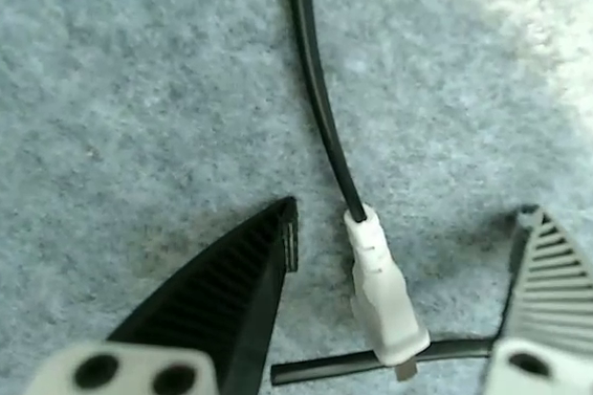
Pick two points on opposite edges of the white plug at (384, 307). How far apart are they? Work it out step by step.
Physical size ~ 4.0 cm
Opposite edges: (343, 213), (407, 360)
Size in the image = sqrt((407 - 343)**2 + (360 - 213)**2) = 160 px
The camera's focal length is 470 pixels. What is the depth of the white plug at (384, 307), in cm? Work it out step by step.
Distance = focal length * physical size / size in the image = 470 * 4.0 / 160 = 11.8 cm
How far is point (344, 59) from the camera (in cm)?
9.7
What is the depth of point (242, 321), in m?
0.09
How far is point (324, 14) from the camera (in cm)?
9.3
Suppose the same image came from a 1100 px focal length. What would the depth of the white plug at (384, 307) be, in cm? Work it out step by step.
Distance = focal length * physical size / size in the image = 1100 * 4.0 / 160 = 27.5 cm
